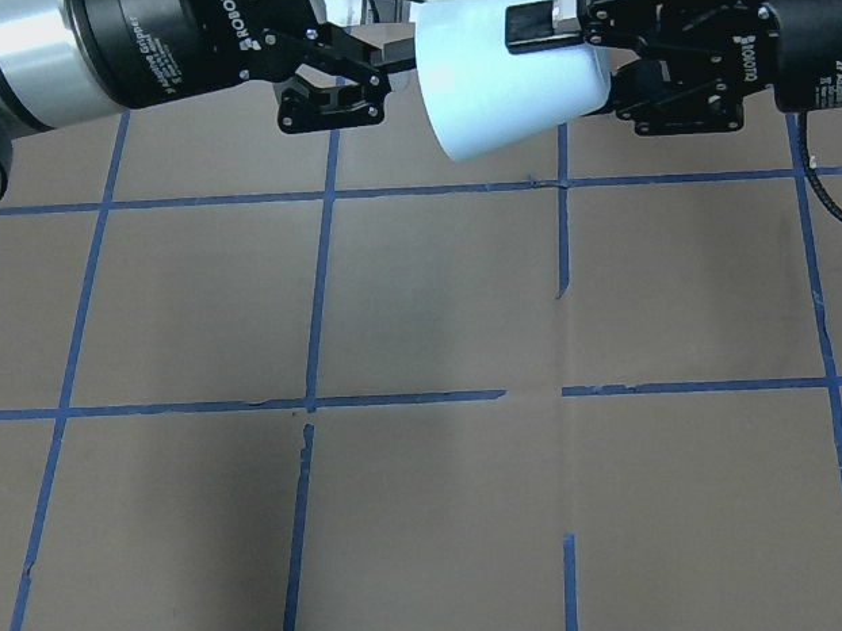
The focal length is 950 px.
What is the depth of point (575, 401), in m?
0.88
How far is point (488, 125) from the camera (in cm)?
46.8
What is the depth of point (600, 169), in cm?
98.5
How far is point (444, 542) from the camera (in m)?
0.83
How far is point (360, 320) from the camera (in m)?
0.94
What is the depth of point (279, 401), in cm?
90.0
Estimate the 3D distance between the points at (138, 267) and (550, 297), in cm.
42.8
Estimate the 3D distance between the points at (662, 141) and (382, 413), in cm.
41.1
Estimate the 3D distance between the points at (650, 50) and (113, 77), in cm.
26.7
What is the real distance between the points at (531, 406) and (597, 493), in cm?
10.5
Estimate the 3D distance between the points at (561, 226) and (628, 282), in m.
0.09
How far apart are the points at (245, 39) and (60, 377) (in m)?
0.56
